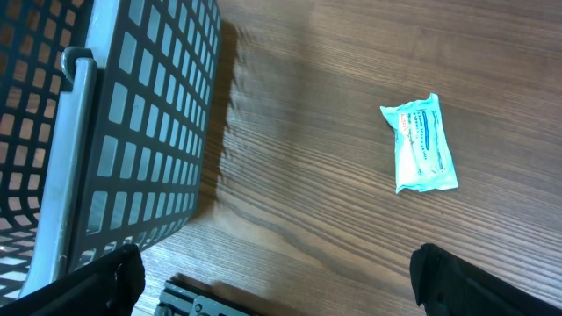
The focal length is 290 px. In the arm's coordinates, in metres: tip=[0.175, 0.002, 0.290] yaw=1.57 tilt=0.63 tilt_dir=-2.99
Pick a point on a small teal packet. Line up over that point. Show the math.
Small teal packet: pixel (426, 174)
Where the gripper would land: (304, 218)
Gap right in the image ≈ 0.154 m
Gap up in the image ≈ 0.058 m
Image right, in the arm's axes = (cos(yaw), sin(yaw)) = (cos(1.57), sin(1.57)) = (0.001, 1.000)
Image up, in the arm's axes = (-sin(yaw), cos(yaw)) = (-1.000, 0.001)
Move = gap right × image right + gap up × image up = 0.154 × (0.001, 1.000) + 0.058 × (-1.000, 0.001) = (-0.058, 0.154) m
Target = tip + move = (0.175, 0.002) + (-0.058, 0.154) = (0.117, 0.156) m
Length of the move = √((-0.058)² + 0.154²) = 0.165 m
Lined up before moving (within 0.02 m)? 0.165 ≥ 0.02, so no
